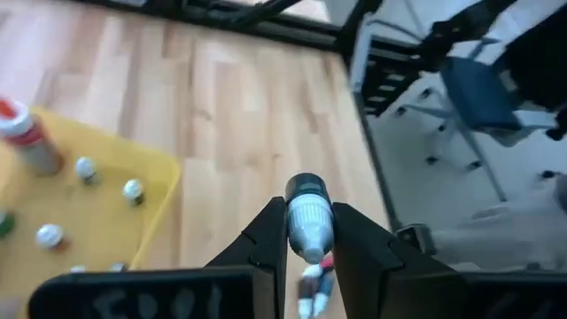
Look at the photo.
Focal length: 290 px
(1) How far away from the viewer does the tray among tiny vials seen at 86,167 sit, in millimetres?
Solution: About 317 mm.
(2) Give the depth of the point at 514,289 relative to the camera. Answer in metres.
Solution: About 0.037 m.
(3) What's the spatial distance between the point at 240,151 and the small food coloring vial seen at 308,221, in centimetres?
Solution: About 35.6 cm.
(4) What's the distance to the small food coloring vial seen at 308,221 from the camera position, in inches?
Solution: About 3.6 in.
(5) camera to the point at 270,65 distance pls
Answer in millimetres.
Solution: About 547 mm.
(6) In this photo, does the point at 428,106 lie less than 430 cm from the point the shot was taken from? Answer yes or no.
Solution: Yes.
